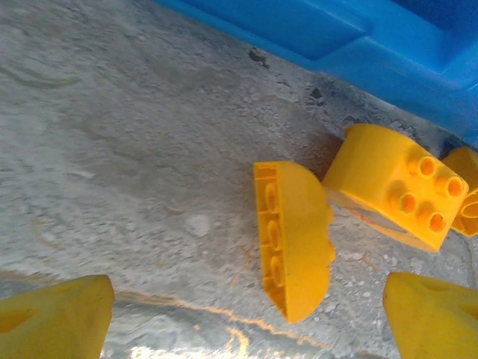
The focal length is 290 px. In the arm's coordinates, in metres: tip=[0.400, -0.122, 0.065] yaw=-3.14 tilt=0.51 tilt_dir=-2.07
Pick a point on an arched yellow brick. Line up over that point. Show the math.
Arched yellow brick: pixel (295, 239)
Spot straight below the gripper: (221, 254)
Offset right in the picture ≈ 0.023 m
Offset up in the picture ≈ 0.012 m
Picture right, in the arm's axes = (cos(yaw), sin(yaw)) = (cos(-3.14), sin(-3.14)) = (-1.000, -0.002)
Picture up, in the arm's axes = (-sin(yaw), cos(yaw)) = (0.002, -1.000)
Move = offset right * picture right + offset up * picture up = 0.023 * (-1.000, -0.002) + 0.012 * (0.002, -1.000) = (-0.023, -0.012) m
Target = tip + move = (0.400, -0.122) + (-0.023, -0.012) = (0.377, -0.134) m
Distance to move = sqrt((-0.023)^2 + (-0.012)^2) = 0.026 m
Lined up before the move (within 0.02 m)? 0.026 >= 0.02, so no
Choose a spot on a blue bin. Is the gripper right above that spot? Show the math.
Blue bin: pixel (358, 37)
Spot straight below the gripper: (221, 254)
Offset right in the picture ≈ 0.033 m
Offset up in the picture ≈ 0.079 m
Picture right, in the arm's axes = (cos(yaw), sin(yaw)) = (cos(-3.14), sin(-3.14)) = (-1.000, -0.002)
Picture up, in the arm's axes = (-sin(yaw), cos(yaw)) = (0.002, -1.000)
Move = offset right * picture right + offset up * picture up = 0.033 * (-1.000, -0.002) + 0.079 * (0.002, -1.000) = (-0.033, -0.079) m
Target = tip + move = (0.400, -0.122) + (-0.033, -0.079) = (0.367, -0.201) m
Distance to move = sqrt((-0.033)^2 + (-0.079)^2) = 0.086 m
Lined up (within 0.02 m)? 0.086 >= 0.02, so no
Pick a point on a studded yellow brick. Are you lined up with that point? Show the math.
Studded yellow brick: pixel (396, 188)
Spot straight below the gripper: (221, 254)
Offset right in the picture ≈ 0.062 m
Offset up in the picture ≈ 0.032 m
Picture right, in the arm's axes = (cos(yaw), sin(yaw)) = (cos(-3.14), sin(-3.14)) = (-1.000, -0.002)
Picture up, in the arm's axes = (-sin(yaw), cos(yaw)) = (0.002, -1.000)
Move = offset right * picture right + offset up * picture up = 0.062 * (-1.000, -0.002) + 0.032 * (0.002, -1.000) = (-0.062, -0.032) m
Target = tip + move = (0.400, -0.122) + (-0.062, -0.032) = (0.338, -0.154) m
Distance to move = sqrt((-0.062)^2 + (-0.032)^2) = 0.070 m
Lined up (within 0.02 m)? 0.070 >= 0.02, so no
